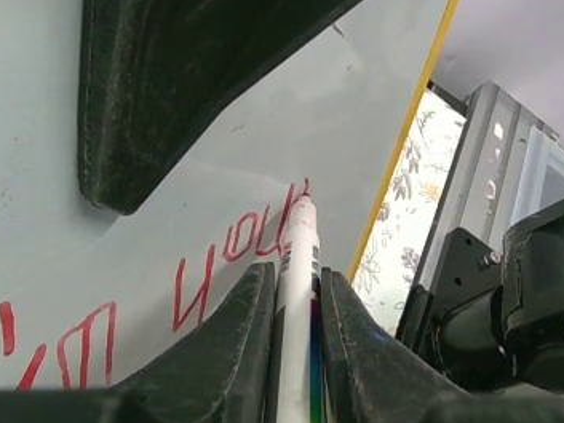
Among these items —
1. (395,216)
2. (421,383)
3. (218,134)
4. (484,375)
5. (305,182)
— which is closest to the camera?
(421,383)

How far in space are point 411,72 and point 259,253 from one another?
8.4cm

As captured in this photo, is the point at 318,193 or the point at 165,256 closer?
the point at 165,256

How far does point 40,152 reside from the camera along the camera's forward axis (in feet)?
0.336

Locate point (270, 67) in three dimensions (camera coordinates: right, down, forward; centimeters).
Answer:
(-0.2, -2.7, 12.0)

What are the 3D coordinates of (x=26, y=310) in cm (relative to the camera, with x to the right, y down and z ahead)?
(-4.8, 1.9, 12.0)

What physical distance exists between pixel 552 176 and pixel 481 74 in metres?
0.119

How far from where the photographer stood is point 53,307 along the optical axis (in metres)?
0.127

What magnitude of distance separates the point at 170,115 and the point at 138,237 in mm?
36

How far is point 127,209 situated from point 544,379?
284 mm

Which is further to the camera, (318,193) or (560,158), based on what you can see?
(560,158)

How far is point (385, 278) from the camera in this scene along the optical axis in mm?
434

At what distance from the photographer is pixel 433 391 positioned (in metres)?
0.076

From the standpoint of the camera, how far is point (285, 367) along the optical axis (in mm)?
107

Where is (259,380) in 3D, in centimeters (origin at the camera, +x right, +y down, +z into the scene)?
(-0.3, 2.5, 9.2)

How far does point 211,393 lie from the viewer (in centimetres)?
7.6

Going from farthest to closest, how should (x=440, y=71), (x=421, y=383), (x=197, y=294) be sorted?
(x=440, y=71)
(x=197, y=294)
(x=421, y=383)

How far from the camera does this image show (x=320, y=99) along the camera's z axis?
173mm

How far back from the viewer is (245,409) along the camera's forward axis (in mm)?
74

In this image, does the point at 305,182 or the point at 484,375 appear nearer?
the point at 305,182

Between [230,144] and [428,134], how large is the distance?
40.8cm

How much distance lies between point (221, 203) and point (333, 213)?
77mm

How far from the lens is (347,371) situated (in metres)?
0.085
